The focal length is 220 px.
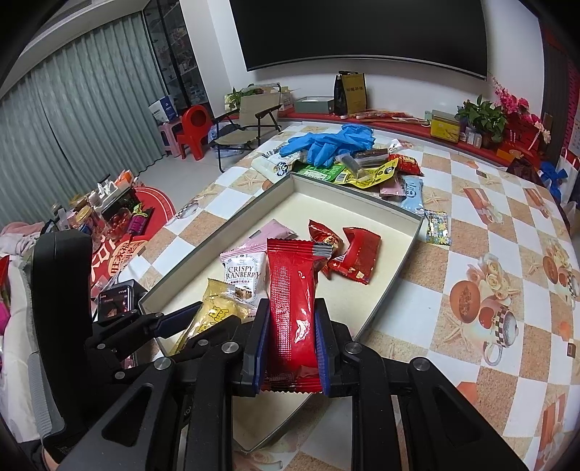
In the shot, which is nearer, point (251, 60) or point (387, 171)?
point (387, 171)

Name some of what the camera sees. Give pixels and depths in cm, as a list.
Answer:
- long red snack packet (292, 297): 11.2 cm

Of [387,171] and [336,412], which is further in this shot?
[387,171]

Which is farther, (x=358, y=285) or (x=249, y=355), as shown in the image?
(x=358, y=285)

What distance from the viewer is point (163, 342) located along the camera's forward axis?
19.7 cm

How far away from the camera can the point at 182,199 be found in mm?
1556

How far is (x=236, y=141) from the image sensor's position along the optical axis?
1.397 meters

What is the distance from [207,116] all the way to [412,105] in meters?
1.845

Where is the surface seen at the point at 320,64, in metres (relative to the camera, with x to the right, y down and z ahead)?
(0.207, -1.376, 1.253)

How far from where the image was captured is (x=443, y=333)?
0.169 meters

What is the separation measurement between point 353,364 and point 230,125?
202.4cm

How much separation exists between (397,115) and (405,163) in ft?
3.940

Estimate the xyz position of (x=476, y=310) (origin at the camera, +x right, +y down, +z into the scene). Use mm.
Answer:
(195, 66, 171)

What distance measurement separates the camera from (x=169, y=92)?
2016mm

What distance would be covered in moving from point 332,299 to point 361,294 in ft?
0.100

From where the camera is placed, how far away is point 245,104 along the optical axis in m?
1.445

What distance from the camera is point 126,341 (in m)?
0.119

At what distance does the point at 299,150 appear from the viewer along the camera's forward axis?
37.9 cm
